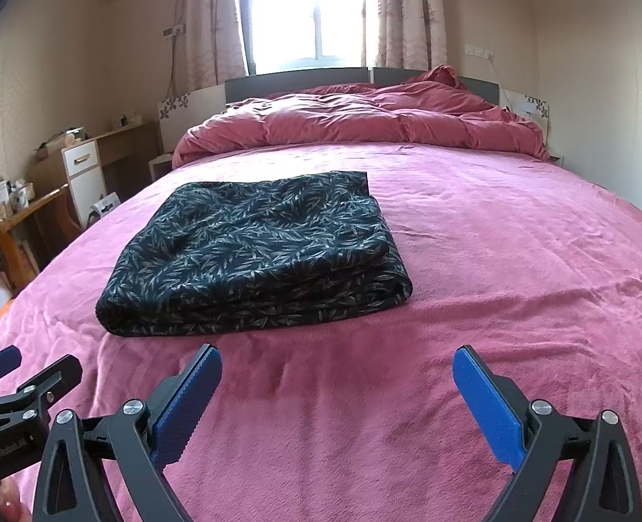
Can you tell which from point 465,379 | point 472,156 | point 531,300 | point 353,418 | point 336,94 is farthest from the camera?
point 336,94

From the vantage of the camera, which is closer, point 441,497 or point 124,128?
point 441,497

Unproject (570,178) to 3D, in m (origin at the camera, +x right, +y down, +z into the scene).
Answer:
(0.862, -0.304, 0.689)

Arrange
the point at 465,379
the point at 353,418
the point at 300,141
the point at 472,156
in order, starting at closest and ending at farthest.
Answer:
the point at 465,379 < the point at 353,418 < the point at 472,156 < the point at 300,141

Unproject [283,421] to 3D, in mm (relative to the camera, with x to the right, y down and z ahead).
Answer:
(-25, 102, 163)

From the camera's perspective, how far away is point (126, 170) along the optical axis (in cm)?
172.0

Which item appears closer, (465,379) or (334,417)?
(465,379)

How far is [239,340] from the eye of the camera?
225 millimetres

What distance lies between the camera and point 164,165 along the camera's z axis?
1.642m

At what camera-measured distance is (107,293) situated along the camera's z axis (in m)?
0.199

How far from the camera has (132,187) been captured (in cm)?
181.2

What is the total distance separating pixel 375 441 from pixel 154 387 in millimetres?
170

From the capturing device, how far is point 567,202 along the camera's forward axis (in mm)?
463

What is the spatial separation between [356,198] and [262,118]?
37.62 inches

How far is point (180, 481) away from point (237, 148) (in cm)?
115.4

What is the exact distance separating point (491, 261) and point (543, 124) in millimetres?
2254

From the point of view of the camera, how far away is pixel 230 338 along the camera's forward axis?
0.226 metres

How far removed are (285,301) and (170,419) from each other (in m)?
0.162

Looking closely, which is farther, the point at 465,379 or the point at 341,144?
the point at 341,144

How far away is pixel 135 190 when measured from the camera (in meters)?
1.866

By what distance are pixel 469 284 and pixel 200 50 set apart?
7.150ft

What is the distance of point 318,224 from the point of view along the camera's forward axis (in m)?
0.289

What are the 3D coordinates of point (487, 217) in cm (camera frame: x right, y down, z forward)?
(25.5, -7.0, 38.6)
